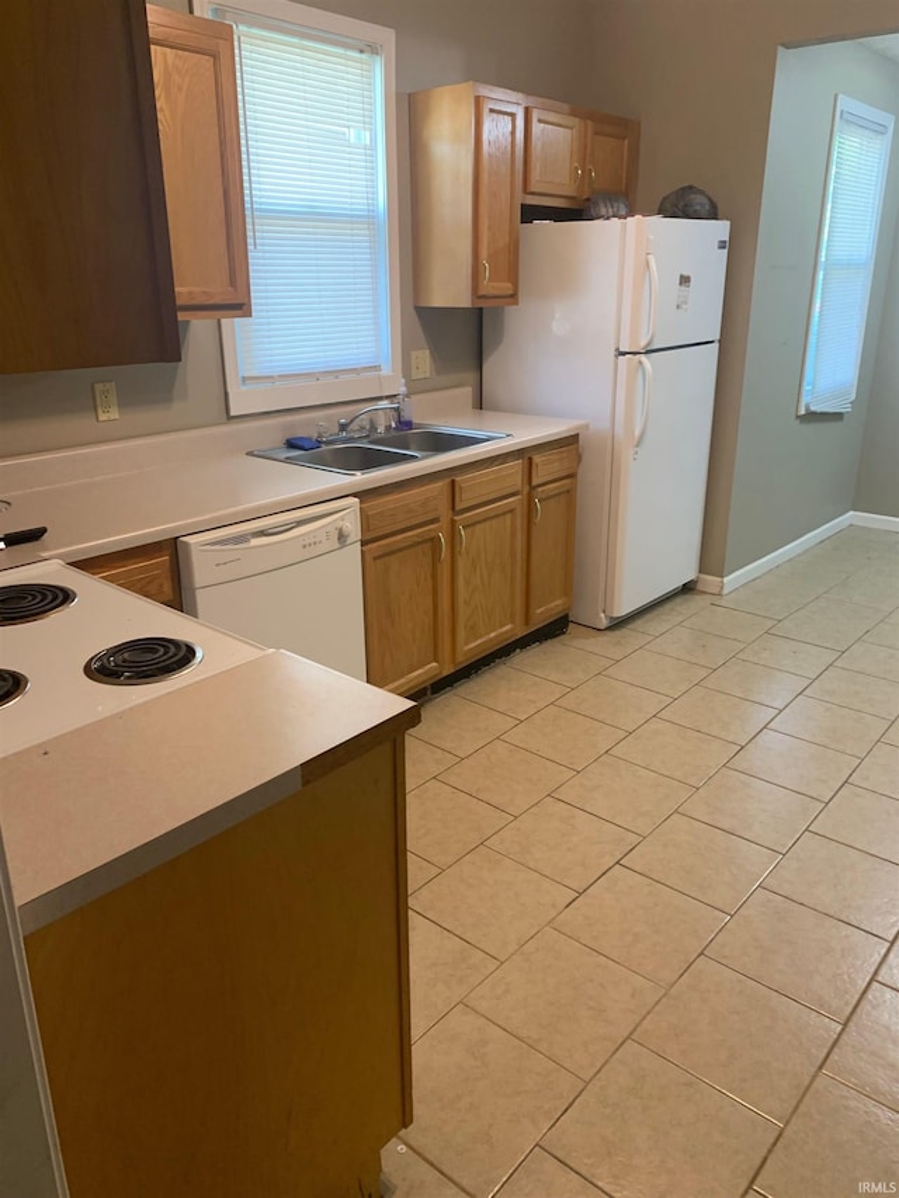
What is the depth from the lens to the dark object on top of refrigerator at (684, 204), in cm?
381.1
